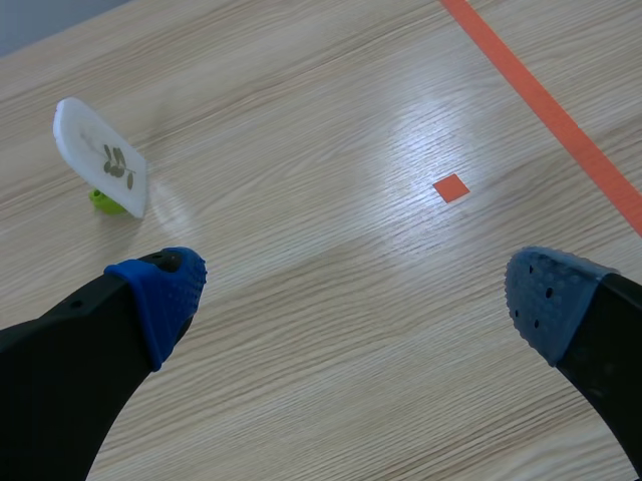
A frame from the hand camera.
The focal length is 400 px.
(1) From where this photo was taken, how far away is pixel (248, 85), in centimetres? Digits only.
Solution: 37.8
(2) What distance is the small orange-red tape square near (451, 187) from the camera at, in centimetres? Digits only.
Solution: 30.5
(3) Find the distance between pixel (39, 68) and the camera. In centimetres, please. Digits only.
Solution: 44.2
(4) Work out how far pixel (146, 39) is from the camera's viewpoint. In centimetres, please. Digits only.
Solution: 42.7
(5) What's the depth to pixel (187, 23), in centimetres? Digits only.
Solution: 42.5
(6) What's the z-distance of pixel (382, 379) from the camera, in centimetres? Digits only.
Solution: 26.7
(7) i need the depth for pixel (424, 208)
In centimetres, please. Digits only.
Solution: 30.3
